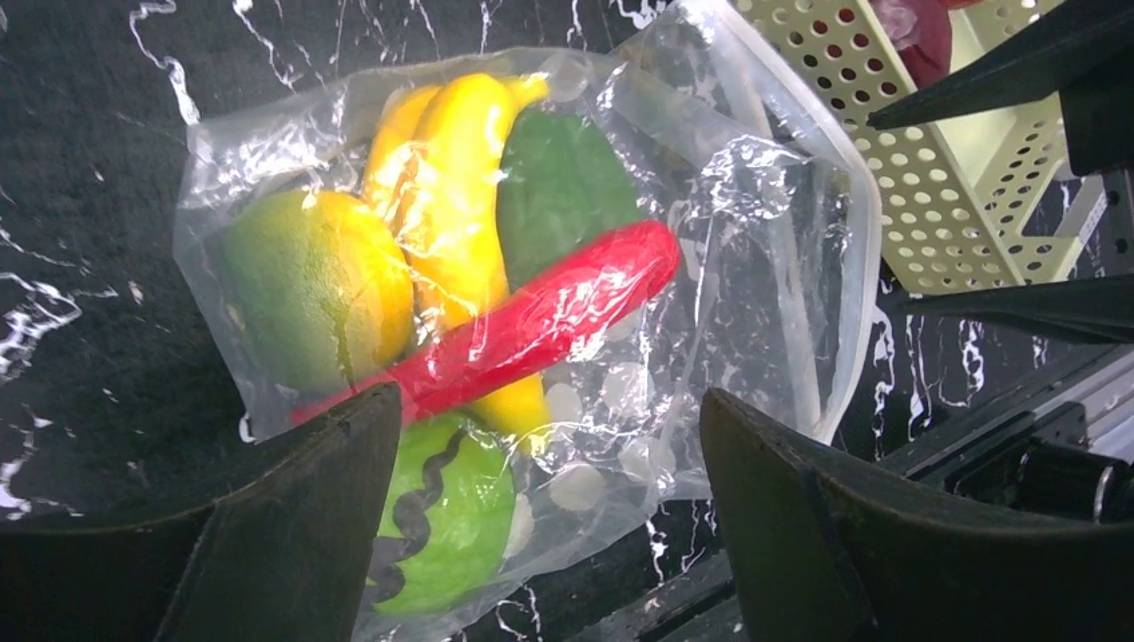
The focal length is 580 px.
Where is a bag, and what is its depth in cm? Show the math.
Pixel: (548, 237)
Edges: (438, 63), (661, 500)
Size in the image = sqrt((661 - 438)^2 + (500 - 63)^2) = 491 px
Real size: about 20.0 cm
Distance from the camera = focal length * real size / size in the image = 580 * 20.0 / 491 = 23.6 cm
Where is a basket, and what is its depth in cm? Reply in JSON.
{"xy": [955, 190], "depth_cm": 31.4}
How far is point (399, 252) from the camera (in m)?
0.198
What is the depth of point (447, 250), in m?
0.201
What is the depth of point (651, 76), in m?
0.217
